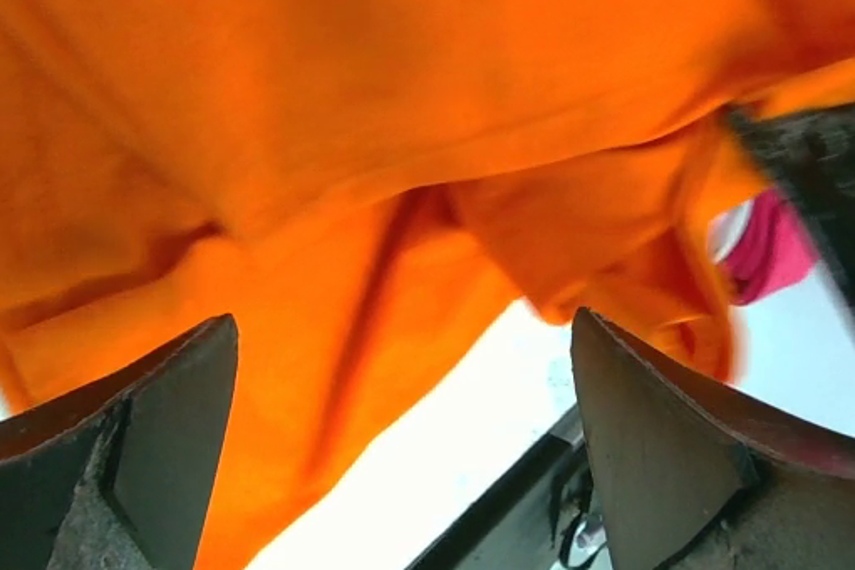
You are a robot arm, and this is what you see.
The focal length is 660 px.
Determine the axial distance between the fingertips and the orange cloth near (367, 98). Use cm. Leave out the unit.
4.3
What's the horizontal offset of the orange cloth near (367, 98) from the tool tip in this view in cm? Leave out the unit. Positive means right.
-0.8
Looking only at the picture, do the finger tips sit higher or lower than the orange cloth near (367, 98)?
lower
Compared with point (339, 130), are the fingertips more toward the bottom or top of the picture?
bottom
